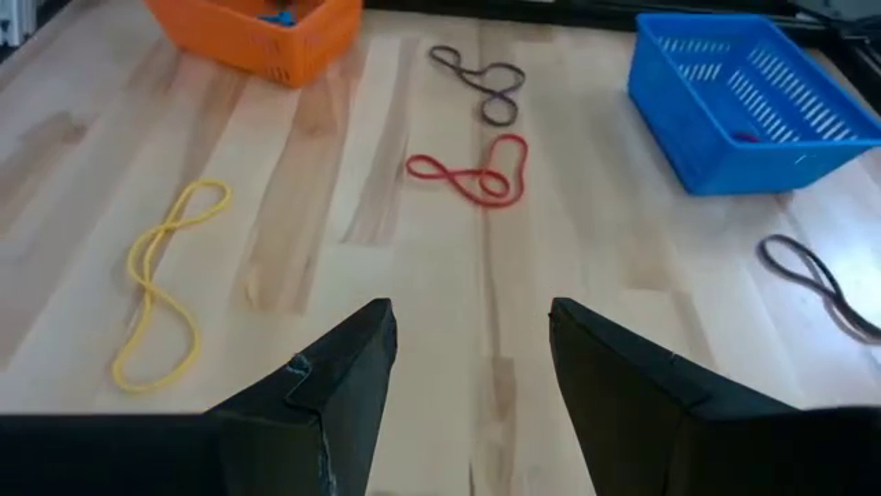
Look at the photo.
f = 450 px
Taking the blue basket at [730, 88] as the fixed target, in which direction, right or left, must the orange rectangular plastic basket at [215, 28] travel within the frame? Right.
Would the gripper's fingertips be past the blue basket at [730, 88] after a 20 cm push forward? No.
